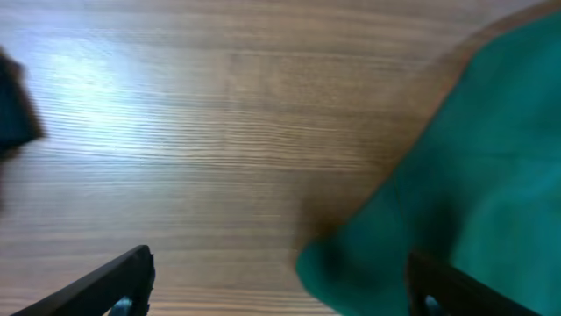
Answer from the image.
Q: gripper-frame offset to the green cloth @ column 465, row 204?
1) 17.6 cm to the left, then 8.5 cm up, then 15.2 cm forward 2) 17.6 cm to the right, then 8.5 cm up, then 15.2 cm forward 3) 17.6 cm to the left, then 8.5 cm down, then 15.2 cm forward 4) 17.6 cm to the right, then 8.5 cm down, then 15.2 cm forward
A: 4
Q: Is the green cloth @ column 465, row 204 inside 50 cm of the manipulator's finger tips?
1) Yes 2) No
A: 1
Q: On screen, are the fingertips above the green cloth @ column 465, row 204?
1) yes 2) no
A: 2
